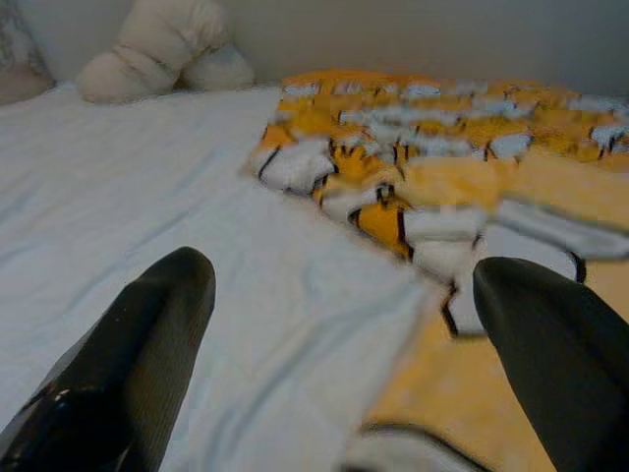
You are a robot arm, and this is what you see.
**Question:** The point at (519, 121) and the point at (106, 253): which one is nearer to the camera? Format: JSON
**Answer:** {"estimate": "point at (106, 253)"}

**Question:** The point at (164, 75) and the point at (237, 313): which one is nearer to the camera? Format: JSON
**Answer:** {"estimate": "point at (237, 313)"}

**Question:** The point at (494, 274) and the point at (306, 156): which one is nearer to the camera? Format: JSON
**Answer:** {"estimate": "point at (494, 274)"}

